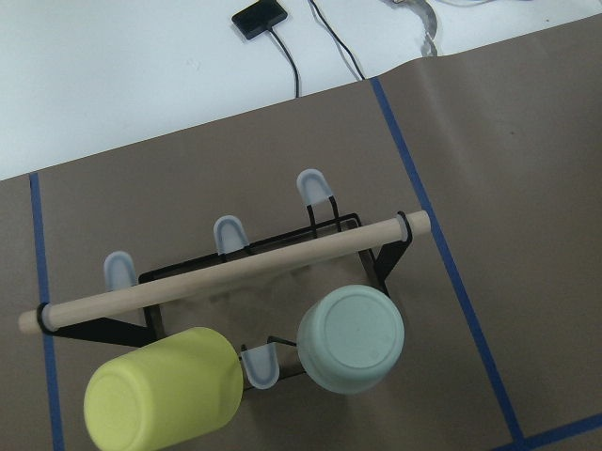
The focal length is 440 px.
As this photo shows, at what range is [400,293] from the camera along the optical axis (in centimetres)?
42.9

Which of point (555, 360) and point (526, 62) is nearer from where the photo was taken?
point (555, 360)

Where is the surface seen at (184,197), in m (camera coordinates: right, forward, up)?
(-0.126, 0.474, 0.032)

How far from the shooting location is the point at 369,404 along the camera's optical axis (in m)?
0.400

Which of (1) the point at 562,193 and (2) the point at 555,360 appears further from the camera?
(1) the point at 562,193

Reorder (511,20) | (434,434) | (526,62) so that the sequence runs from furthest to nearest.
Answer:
(511,20)
(526,62)
(434,434)

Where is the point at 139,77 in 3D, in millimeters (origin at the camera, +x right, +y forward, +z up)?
(-238, 643, 221)

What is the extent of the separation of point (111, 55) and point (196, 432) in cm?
58.4

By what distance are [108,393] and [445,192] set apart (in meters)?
0.358

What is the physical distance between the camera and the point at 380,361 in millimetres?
260

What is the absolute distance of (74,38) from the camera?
26.47 inches

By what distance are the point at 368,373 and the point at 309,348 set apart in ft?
0.128

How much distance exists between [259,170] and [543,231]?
0.984 ft

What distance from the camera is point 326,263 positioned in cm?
44.3

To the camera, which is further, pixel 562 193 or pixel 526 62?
pixel 526 62

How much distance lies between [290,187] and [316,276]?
10.2 centimetres

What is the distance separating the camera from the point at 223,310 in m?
0.434

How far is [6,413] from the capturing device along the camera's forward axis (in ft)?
1.357

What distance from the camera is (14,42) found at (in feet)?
2.213

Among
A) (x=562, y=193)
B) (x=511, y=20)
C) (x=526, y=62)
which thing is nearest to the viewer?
(x=562, y=193)

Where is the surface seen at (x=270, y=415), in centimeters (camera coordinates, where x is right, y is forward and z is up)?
(-2.8, 40.1, -17.3)

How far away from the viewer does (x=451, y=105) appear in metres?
0.486

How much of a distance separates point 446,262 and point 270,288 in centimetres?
17.8
